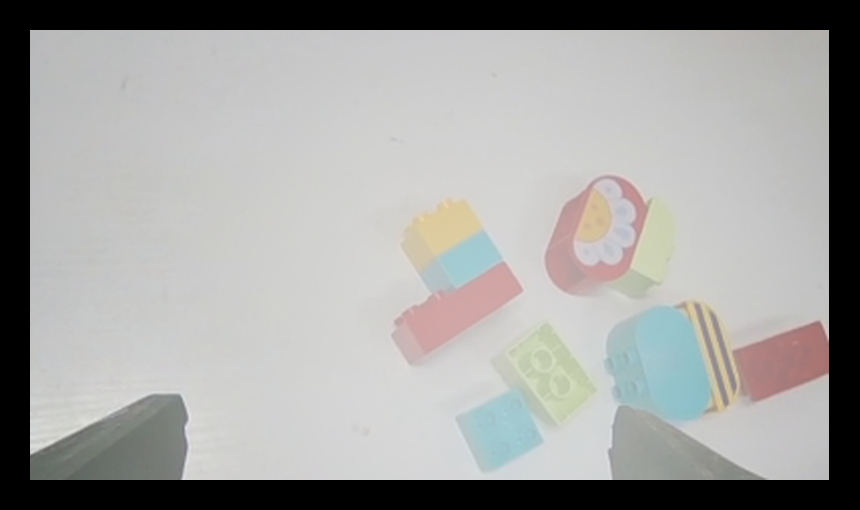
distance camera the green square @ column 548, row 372 About 414 mm from the camera.
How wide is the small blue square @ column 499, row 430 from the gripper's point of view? Somewhere near 36 mm.
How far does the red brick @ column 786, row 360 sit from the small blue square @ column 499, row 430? I get 184 mm.
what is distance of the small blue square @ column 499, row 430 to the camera Depth: 396 mm.
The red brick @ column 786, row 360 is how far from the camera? It's 453 mm away.
